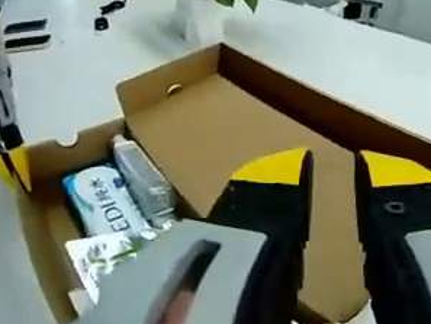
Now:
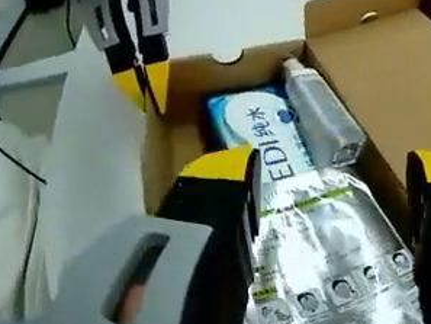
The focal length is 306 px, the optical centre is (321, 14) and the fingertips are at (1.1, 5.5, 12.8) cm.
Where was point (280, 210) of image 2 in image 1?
[113, 258]
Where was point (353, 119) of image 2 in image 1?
[163, 177]
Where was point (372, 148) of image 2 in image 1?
[182, 198]
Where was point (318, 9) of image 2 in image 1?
[128, 89]
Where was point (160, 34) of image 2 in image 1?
[12, 123]
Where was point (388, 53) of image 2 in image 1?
[190, 117]
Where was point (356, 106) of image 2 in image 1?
[165, 166]
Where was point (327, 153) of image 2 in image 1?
[150, 206]
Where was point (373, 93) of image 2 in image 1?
[181, 153]
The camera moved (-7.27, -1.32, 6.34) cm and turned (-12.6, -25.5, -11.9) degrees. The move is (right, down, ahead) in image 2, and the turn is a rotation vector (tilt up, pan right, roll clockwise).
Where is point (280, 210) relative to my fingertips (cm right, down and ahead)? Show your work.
In image 1: (113, 258)
Lens distortion: too large to triangulate
Estimated depth ≈ 16.9 cm
Right of the camera ≈ -2.7 cm
Down from the camera ≈ 12.8 cm
From the fingertips = (right, down, depth) - fingertips = (-2.7, 12.8, 16.9) - (1.1, 5.5, 12.8) = (-3.8, 7.3, 4.1) cm
Between the fingers? no
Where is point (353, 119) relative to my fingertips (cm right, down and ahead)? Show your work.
In image 1: (163, 177)
Lens distortion: too large to triangulate
Estimated depth ≈ 21.4 cm
Right of the camera ≈ 2.3 cm
Down from the camera ≈ 7.7 cm
From the fingertips = (right, down, depth) - fingertips = (2.3, 7.7, 21.4) - (1.1, 5.5, 12.8) = (1.2, 2.2, 8.6) cm
Between the fingers? no
